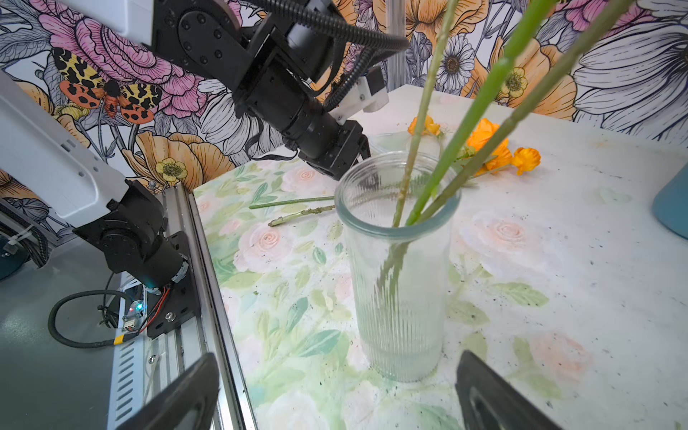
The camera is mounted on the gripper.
Input: Compute the depth of the spot at (185,18) in camera coordinates.
Output: ~198 mm
Input: What's the spatial distance between the spot at (53,134) and the spot at (224,325)?
Output: ~269 mm
Input: what depth is the spot at (393,327) at
Output: ~183 mm
Input: Between the spot at (200,154) and the spot at (224,325), which is further from where the shot was taken?
Output: the spot at (200,154)
Input: Is the spot at (220,42) more than 130 mm from where the picture was taken?
Output: yep
Input: Depth to the spot at (325,402), please.
Output: ~246 mm
Input: How far away does the spot at (53,134) sit from the point where this was shot?
Output: ~248 mm
